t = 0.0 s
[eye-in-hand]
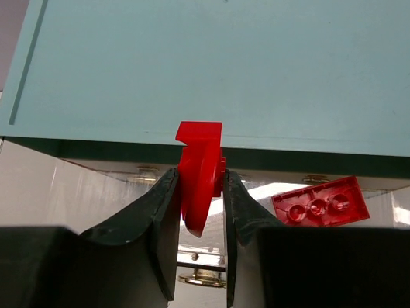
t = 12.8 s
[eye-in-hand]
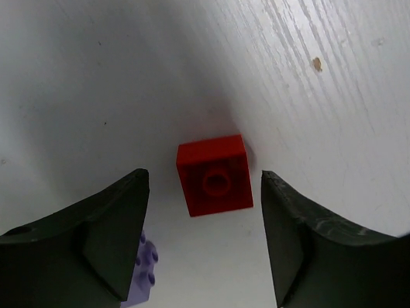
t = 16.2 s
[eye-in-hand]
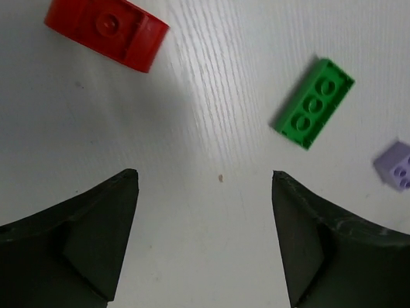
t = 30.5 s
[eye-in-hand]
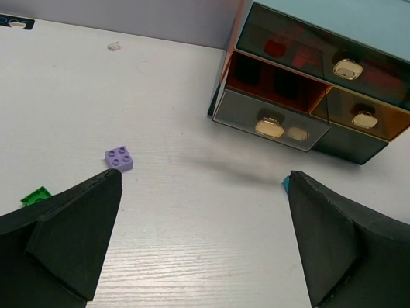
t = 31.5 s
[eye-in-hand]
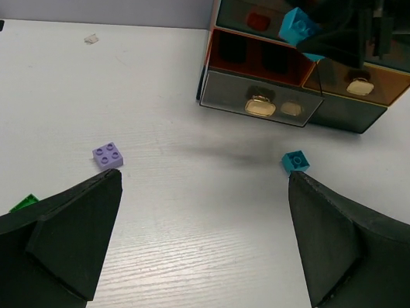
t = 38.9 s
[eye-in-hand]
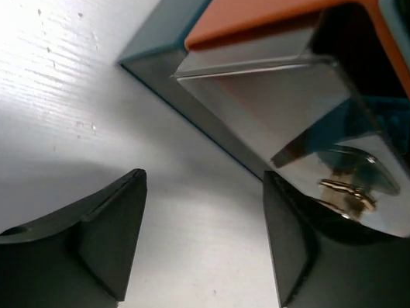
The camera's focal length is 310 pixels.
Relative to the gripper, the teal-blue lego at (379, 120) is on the right.
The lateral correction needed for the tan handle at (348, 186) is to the right.
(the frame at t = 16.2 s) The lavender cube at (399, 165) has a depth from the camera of 26.3 centimeters.
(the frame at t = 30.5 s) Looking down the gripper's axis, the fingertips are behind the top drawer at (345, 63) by 27.8 centimeters.
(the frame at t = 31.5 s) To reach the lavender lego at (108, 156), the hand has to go left.
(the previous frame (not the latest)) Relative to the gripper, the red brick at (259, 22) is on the right.
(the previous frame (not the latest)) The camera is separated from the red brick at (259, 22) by 41.4 centimeters.
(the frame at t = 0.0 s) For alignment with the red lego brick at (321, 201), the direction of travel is right.
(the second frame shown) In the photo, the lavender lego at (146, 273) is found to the left of the gripper.
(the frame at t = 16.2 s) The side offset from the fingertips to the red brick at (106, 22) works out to 5.4 centimeters to the left.
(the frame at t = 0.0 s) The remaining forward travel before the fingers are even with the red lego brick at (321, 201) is 2.7 centimeters.
